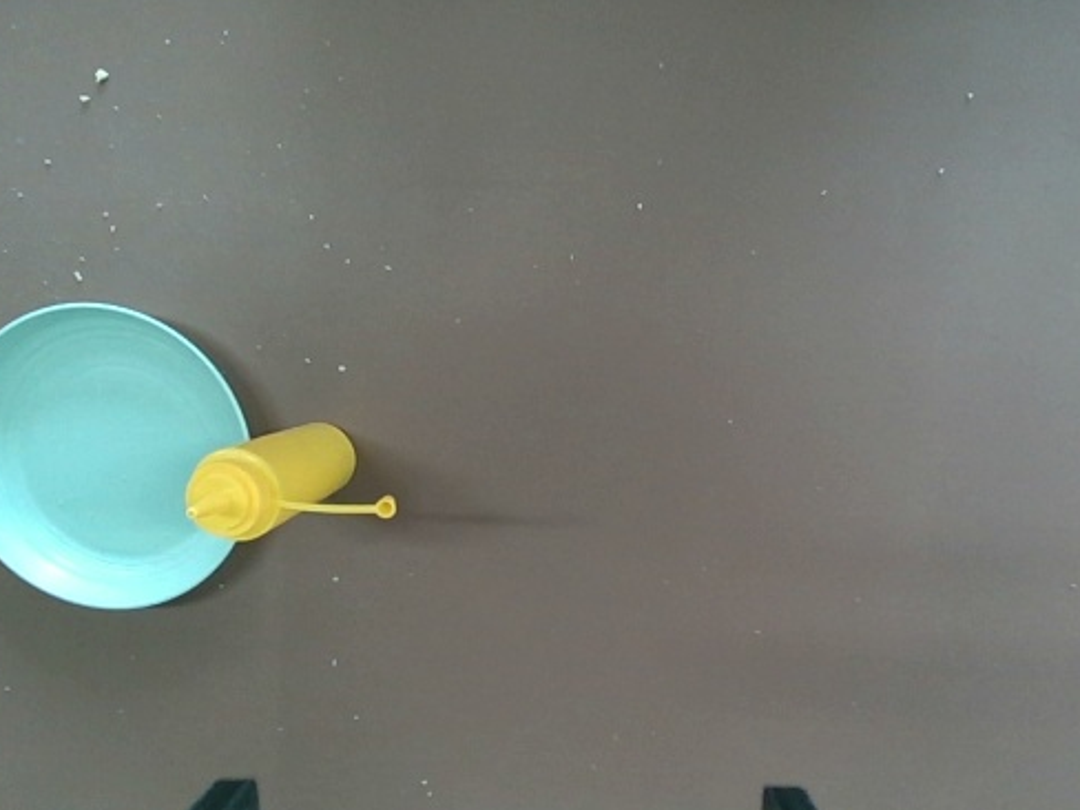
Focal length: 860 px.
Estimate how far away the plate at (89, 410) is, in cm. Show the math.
Physical size: about 19.8 cm
Edges: (73, 602), (115, 306)
Size in the image = sqrt((115 - 73)^2 + (602 - 306)^2) = 299 px
Depth = focal length * physical size / size in the image = 860 * 19.8 / 299 = 56.9 cm
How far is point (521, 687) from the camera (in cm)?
59.5
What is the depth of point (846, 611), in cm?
58.0
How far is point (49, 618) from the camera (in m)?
0.594
